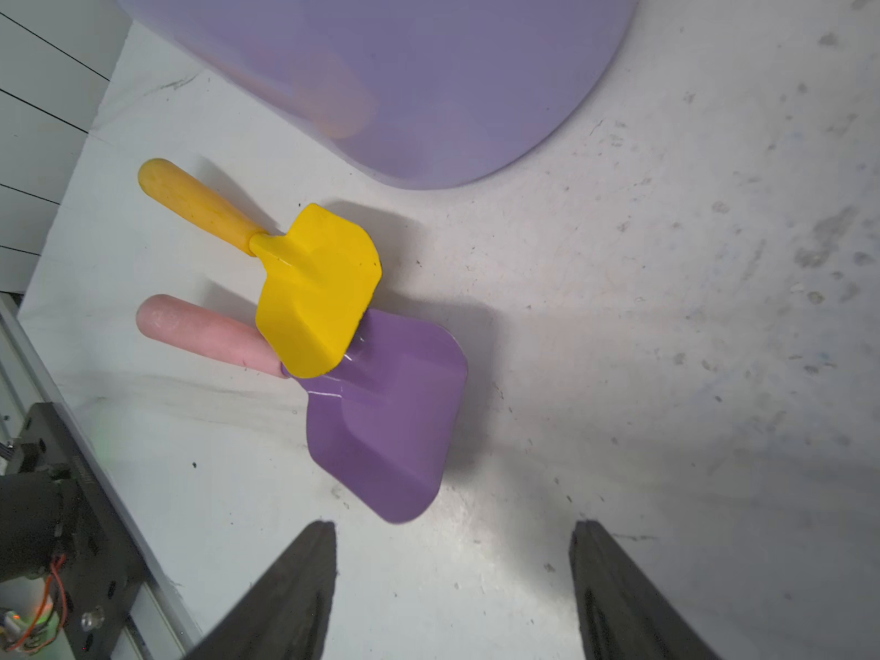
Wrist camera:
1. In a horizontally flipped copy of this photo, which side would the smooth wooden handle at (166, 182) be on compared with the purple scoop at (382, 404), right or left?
right
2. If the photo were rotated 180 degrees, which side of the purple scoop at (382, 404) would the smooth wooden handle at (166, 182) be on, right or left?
right
